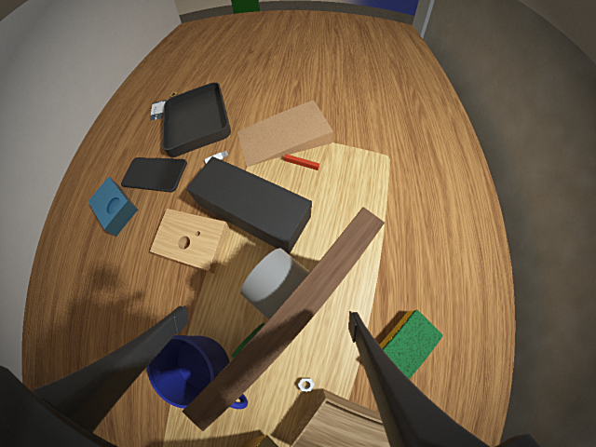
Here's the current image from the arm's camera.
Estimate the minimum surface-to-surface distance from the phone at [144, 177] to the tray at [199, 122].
Approx. 0.6 centimeters.
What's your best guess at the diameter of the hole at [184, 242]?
Approx. 2.2 centimeters.
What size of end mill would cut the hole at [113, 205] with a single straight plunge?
Approx. 3.6 centimeters.
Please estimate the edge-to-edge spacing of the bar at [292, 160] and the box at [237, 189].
Approx. 7.8 centimeters.
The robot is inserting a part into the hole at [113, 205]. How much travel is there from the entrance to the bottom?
Approx. 0.6 centimeters.
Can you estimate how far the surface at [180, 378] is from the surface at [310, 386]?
Approx. 19.1 centimeters.
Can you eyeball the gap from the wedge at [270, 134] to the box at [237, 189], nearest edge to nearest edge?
Approx. 3.5 centimeters.
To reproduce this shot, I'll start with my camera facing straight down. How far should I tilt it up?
Approx. 23°.
